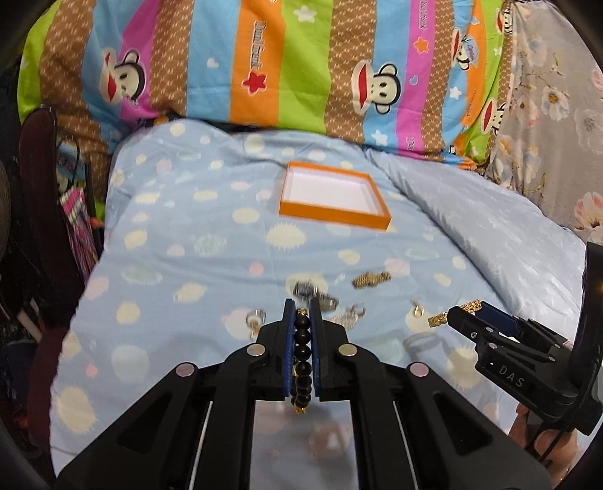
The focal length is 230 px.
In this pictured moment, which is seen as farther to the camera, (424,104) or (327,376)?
(424,104)

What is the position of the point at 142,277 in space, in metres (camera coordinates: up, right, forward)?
(-0.045, -0.216, 0.261)

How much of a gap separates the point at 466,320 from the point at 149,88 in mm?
785

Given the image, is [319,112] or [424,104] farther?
[424,104]

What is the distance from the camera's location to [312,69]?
51.8 centimetres

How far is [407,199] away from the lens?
530 millimetres

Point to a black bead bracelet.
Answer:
(302, 351)

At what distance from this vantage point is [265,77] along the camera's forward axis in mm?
509

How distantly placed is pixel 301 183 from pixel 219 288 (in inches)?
13.20

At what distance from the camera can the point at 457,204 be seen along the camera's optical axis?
20.02 inches

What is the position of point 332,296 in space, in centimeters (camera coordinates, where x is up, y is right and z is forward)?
(-6.4, 3.9, 28.6)

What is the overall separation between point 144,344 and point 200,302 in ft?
0.285

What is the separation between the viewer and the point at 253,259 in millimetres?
319

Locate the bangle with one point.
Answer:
(439, 319)

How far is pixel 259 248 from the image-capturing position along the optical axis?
1.108 ft

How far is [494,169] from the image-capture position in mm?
845

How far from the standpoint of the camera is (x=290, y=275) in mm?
304

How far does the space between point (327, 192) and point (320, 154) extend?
0.158 metres

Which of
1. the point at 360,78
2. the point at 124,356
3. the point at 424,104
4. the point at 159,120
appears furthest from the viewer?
the point at 424,104
